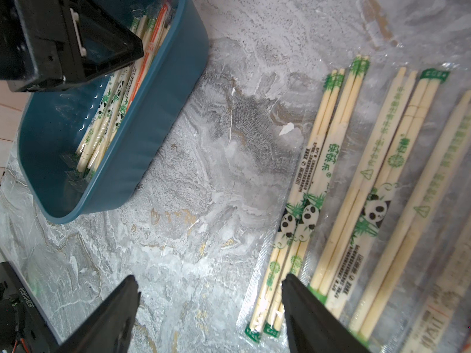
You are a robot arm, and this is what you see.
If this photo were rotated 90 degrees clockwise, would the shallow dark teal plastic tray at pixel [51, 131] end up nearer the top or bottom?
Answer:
Top
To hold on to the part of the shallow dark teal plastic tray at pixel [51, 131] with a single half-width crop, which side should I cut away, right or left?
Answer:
Right
